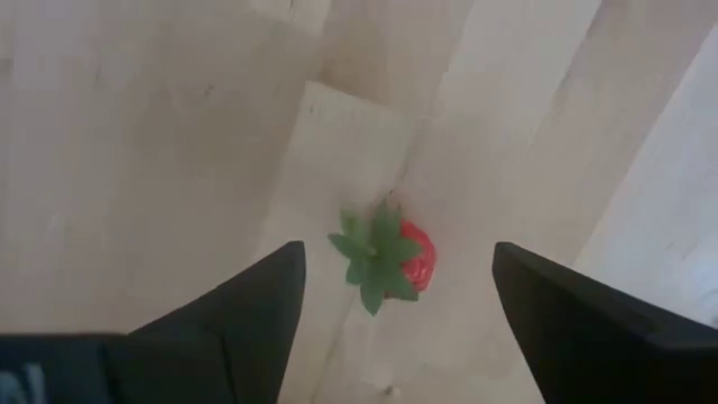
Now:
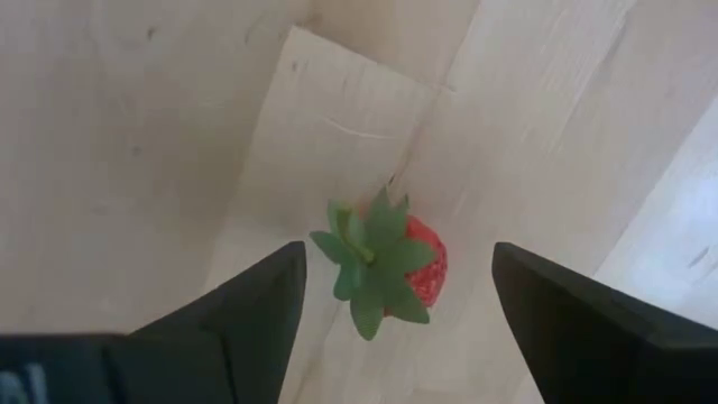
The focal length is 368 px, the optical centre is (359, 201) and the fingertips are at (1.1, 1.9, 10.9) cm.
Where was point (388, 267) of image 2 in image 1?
[387, 260]
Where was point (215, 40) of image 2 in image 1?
[254, 94]
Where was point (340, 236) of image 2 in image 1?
[349, 236]
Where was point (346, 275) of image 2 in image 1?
[355, 266]
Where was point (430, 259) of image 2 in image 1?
[420, 253]
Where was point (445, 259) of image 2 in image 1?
[434, 253]
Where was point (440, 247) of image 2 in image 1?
[429, 243]
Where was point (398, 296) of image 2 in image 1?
[396, 282]
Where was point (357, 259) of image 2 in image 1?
[363, 254]
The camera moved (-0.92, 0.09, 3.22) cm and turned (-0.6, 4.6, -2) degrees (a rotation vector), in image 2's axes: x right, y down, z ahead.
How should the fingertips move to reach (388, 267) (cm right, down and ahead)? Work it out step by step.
In image 1: (387, 260)
Lens distortion: small
Corrected for the turn = (387, 260) rotated by (0.6, -4.6, 2) degrees = (355, 256)
Disparity in x = 355 - 388 = -33 px
Pixels from centre = 355 - 359 = -4 px
Depth = (focal length · move right - pixels from centre · move ahead) / disparity = (368 · (-0.92) - (-4) · 3.22) / (-33) = (-338.56 - (-12.88)) / (-33) = -325.68 / (-33) = 9.9 cm
Right of the camera = (x - centre x) · depth / focal length = (388 - 359) · 9.9 / 368 = 0.8 cm
Down from the camera = (y - centre y) · depth / focal length = (267 - 201) · 9.9 / 368 = 1.8 cm
Offset = (right, down, depth) - fingertips = (0.8, 1.8, 9.9) - (1.1, 1.9, 10.9) = (-0.3, -0.1, -1.0) cm
Between the fingers? yes
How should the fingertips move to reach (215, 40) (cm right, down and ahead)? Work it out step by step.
In image 1: (254, 94)
Lens distortion: small
Corrected for the turn = (254, 94) rotated by (0.6, -4.6, 2) degrees = (225, 83)
Disparity in y = 83 - 40 = 43 px
Pixels from centre = 83 - 201 = -118 px
Depth = (focal length · move down - pixels from centre · move ahead) / disparity = (368 · 0.09 - (-118) · 3.22) / 43 = (33.12 - (-379.96)) / 43 = 413.08 / 43 = 9.6 cm
Right of the camera = (x - centre x) · depth / focal length = (215 - 359) · 9.6 / 368 = -3.8 cm
Down from the camera = (y - centre y) · depth / focal length = (40 - 201) · 9.6 / 368 = -4.2 cm
Offset = (right, down, depth) - fingertips = (-3.8, -4.2, 9.6) - (1.1, 1.9, 10.9) = (-4.9, -6.1, -1.3) cm
Between the fingers? no
